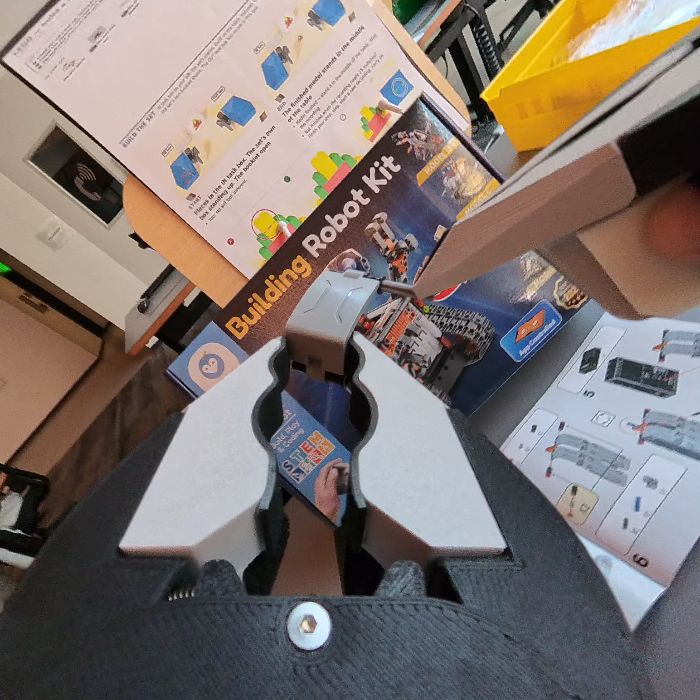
If I'm looking through this camera, how far away is the point at x=395, y=8? Give it in m. No need to be exact. Answer: roughly 2.01 m
How far from the camera would you say the point at x=299, y=193 is? Give it in m. No need to be exact. Answer: roughly 0.39 m
between the point at x=504, y=9 and the point at x=687, y=152 which is further from camera Answer: the point at x=504, y=9
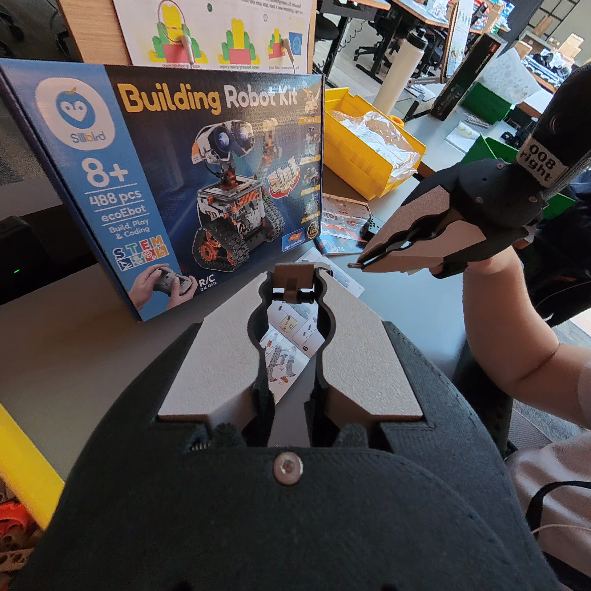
If I'm looking through this camera, how far away is the point at x=578, y=583? Give it in m. No need to be exact. Answer: roughly 0.21 m
How far from the camera would you say the point at x=315, y=336 is? Give it in m. No need to be exact. Answer: roughly 0.37 m
between the point at x=264, y=183 and the point at x=406, y=327 which is further from camera Answer: the point at x=406, y=327
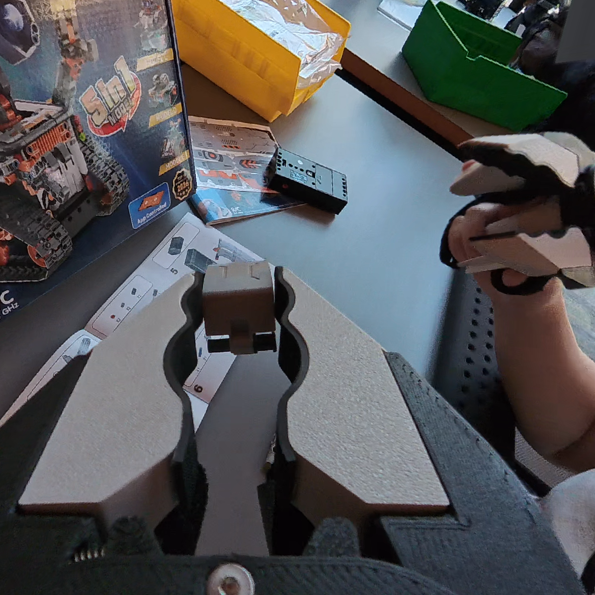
If I'm looking through this camera, how far away is the point at x=426, y=168? Give it in m. No need to be exact. Answer: roughly 0.75 m
How far from the camera would you say the point at x=486, y=452 is? Give it in m. No need to be exact. Answer: roughly 0.08 m
between the point at x=241, y=173 and the point at x=453, y=57 which is further from camera Answer: the point at x=453, y=57
